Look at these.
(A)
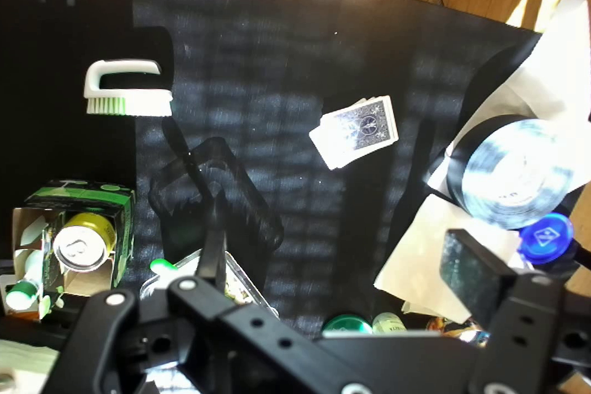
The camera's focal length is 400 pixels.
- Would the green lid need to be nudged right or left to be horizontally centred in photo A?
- right
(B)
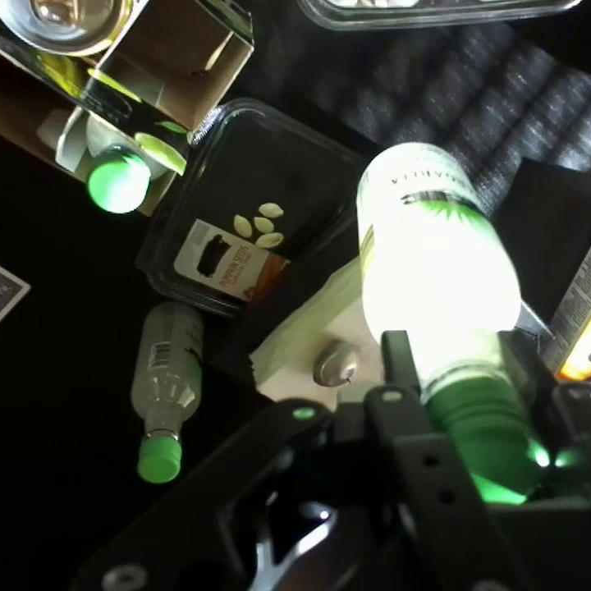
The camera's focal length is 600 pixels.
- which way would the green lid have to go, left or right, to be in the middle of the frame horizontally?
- left
